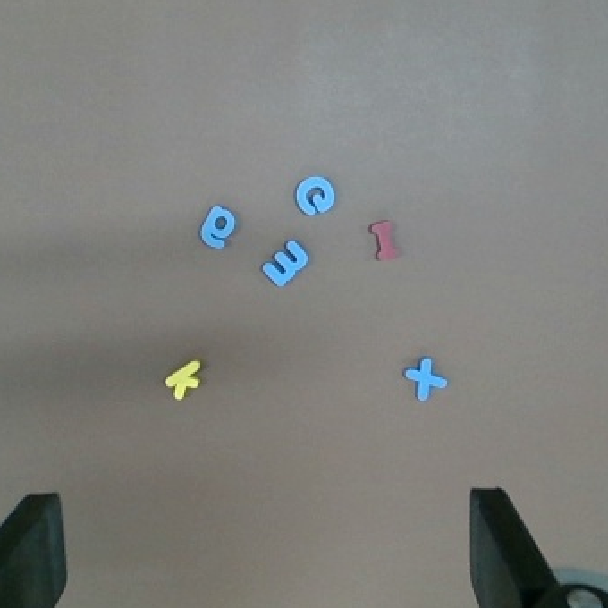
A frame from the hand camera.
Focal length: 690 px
In image terms, the vertical direction the yellow letter @ (183, 381) must move to reach the dark red letter @ (387, 242) is up.
Left/right direction to push the yellow letter @ (183, 381) to the dark red letter @ (387, 242): right.
